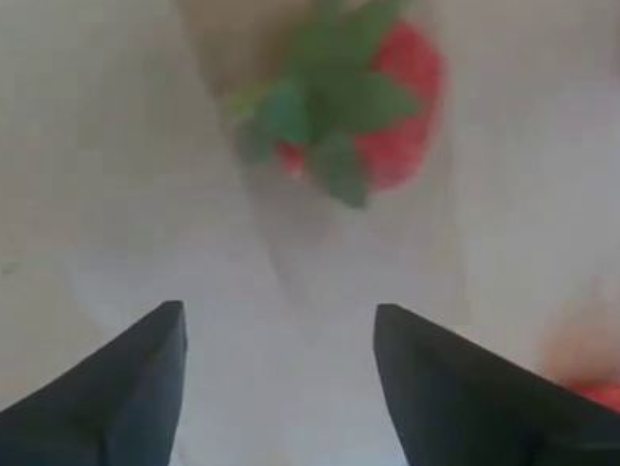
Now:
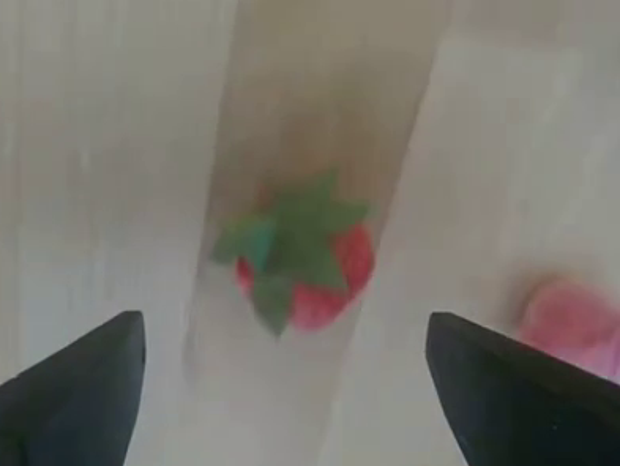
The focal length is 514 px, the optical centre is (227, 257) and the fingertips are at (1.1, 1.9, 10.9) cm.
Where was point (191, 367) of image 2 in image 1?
[285, 281]
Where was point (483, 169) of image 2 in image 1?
out of view
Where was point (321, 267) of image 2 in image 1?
[376, 100]
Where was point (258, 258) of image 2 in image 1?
[299, 131]
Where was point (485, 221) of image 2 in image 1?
out of view
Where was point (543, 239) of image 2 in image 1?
out of view
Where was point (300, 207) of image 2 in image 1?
[318, 45]
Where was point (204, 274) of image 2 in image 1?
[247, 177]
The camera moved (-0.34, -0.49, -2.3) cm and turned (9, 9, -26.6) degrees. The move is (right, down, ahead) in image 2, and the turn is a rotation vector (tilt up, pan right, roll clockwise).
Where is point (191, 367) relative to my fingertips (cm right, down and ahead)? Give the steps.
In image 1: (285, 281)
Lens distortion: small
Corrected for the turn = (285, 281) rotated by (-9, -9, 26.6) degrees = (171, 366)
Disparity in x = 171 - 191 = -20 px
Pixels from centre = 171 - 227 = -56 px
Depth = (focal length * move right - pixels from centre * move ahead) / disparity = (514 * (-0.34) - (-56) * (-2.3)) / (-20) = (-174.76 - 128.8) / (-20) = -303.56 / (-20) = 15.2 cm
Right of the camera = (x - centre x) * depth / focal length = (191 - 227) * 15.2 / 514 = -1.1 cm
Down from the camera = (y - centre y) * depth / focal length = (367 - 257) * 15.2 / 514 = 3.3 cm
Offset = (right, down, depth) - fingertips = (-1.1, 3.3, 15.2) - (1.1, 1.9, 10.9) = (-2.2, 1.4, 4.3) cm
Between the fingers? no
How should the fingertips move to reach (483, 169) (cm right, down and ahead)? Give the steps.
In image 1: out of view, so can't triangulate
Depth by eye ≈ 13.3 cm
Right of the camera = (x - centre x) * depth / focal length = (483 - 227) * 13.3 / 514 = 6.6 cm
Down from the camera = (y - centre y) * depth / focal length = (169 - 257) * 13.3 / 514 = -2.3 cm
Offset = (right, down, depth) - fingertips = (6.6, -2.3, 13.3) - (1.1, 1.9, 10.9) = (5.5, -4.2, 2.4) cm
Between the fingers? no
